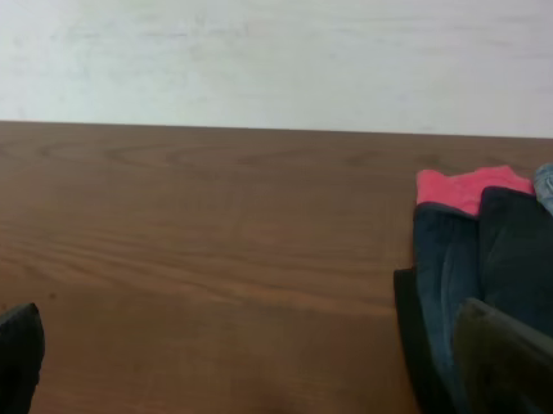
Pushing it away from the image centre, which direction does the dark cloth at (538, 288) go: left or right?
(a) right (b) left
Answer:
a
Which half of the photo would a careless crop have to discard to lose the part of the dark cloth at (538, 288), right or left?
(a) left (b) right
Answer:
b
